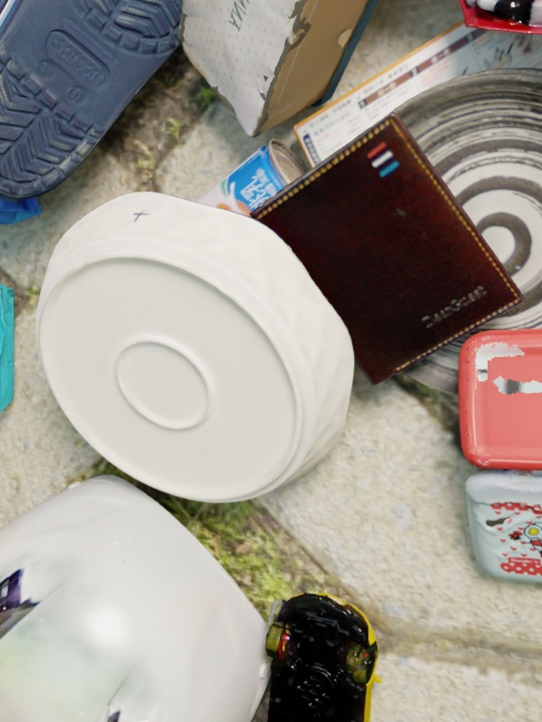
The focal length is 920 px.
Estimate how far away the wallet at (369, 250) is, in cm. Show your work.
Edge pixels: (322, 162), (449, 342)
Real size ≈ 11.8 cm
Size in the image = √((449 - 322)² + (342 - 162)²) = 220 px
Distance = focal length × real size / size in the image = 920 × 11.8 / 220 = 49.3 cm
